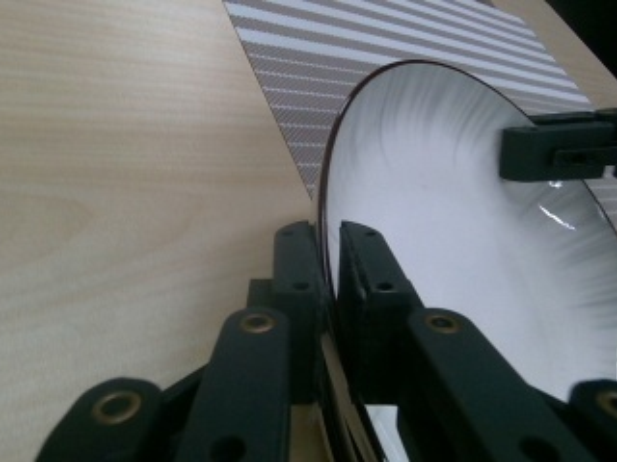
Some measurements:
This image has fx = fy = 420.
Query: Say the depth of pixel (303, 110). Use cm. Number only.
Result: 23.0
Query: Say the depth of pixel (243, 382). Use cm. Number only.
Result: 5.7
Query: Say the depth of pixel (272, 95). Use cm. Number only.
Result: 22.3
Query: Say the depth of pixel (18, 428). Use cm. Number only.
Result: 10.3
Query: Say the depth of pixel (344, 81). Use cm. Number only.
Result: 26.5
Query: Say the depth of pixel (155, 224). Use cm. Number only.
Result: 15.1
